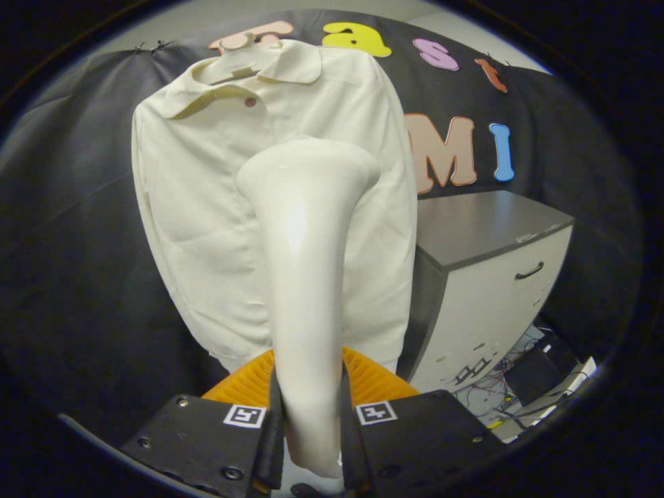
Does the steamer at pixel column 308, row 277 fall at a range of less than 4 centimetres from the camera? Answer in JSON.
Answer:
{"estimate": false}
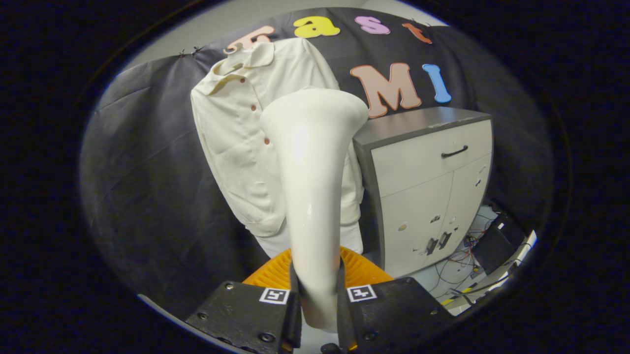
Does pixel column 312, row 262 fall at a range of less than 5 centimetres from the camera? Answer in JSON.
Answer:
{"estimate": false}
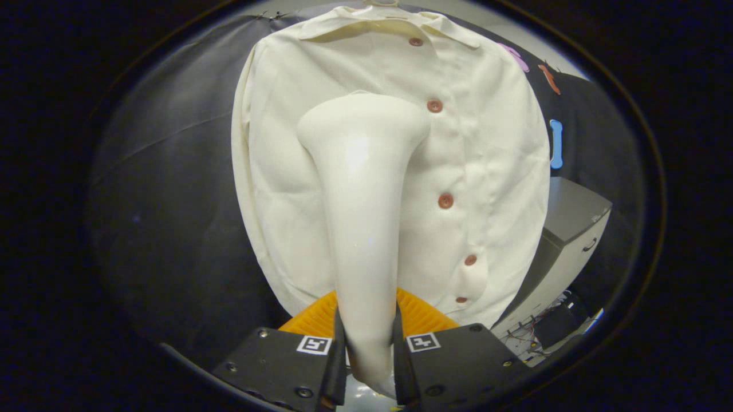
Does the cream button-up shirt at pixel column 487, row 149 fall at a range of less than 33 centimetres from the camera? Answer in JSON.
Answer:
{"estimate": true}
